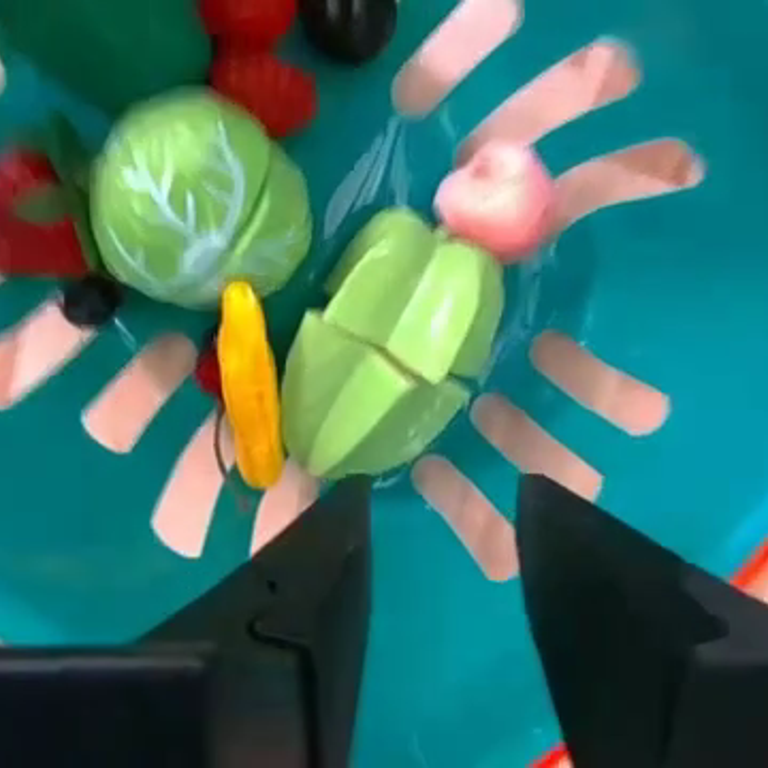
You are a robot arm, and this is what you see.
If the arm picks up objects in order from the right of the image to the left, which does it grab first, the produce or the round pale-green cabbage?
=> the produce
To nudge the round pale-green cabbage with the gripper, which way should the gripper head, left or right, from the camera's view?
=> left
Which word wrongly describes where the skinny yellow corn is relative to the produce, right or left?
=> right
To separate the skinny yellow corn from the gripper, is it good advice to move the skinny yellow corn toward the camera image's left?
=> yes
